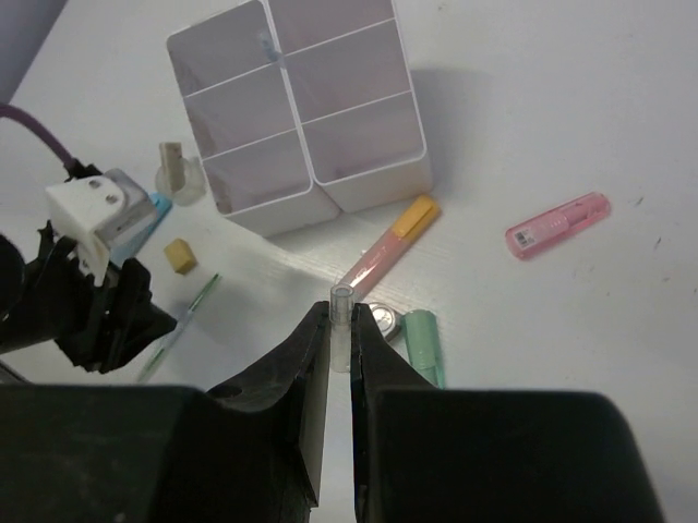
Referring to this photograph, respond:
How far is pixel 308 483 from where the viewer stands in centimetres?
7.5

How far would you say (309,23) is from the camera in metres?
0.349

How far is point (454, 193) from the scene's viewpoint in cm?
39.1

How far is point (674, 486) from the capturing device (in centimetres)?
29.3

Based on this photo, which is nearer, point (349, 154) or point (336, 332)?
point (336, 332)

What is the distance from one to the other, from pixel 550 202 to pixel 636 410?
0.173 meters

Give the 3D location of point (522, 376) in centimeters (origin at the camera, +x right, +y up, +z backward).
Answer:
(13.0, -9.4, -33.7)

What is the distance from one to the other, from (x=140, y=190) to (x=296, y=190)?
16.7cm

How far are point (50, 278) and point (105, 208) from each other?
67 millimetres

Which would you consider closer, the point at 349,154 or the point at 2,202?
the point at 349,154

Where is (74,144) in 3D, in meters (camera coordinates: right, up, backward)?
(-0.375, 0.151, -0.559)

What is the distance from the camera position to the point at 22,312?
27.0 centimetres

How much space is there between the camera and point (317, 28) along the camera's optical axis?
0.353 meters

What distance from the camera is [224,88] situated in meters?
0.357

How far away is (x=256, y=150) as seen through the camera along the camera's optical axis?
14.30 inches

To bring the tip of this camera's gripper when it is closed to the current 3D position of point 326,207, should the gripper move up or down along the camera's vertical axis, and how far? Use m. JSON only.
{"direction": "up", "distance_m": 0.065}

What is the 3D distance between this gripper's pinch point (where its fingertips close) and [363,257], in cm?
24.1

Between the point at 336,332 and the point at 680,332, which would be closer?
the point at 336,332

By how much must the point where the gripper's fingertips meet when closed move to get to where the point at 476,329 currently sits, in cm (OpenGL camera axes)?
(10.4, -4.0, -20.7)

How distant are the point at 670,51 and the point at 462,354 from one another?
0.316 meters

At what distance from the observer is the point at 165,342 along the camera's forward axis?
0.443 metres

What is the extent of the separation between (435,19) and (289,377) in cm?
45.9

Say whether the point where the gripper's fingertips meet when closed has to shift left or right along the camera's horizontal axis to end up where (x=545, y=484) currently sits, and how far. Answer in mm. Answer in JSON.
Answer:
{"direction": "right", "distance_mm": 19}

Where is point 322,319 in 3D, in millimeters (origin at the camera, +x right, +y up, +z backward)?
(-11, -18, -124)

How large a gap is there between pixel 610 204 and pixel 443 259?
14.3 centimetres

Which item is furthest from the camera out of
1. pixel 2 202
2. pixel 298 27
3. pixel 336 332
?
pixel 2 202

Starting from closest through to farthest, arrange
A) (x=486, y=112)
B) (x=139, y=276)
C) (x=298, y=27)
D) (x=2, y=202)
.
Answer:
(x=139, y=276) < (x=298, y=27) < (x=486, y=112) < (x=2, y=202)
